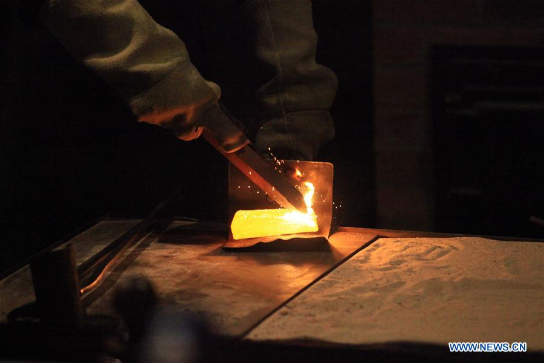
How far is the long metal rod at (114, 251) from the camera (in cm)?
497.1
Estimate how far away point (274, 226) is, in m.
5.095
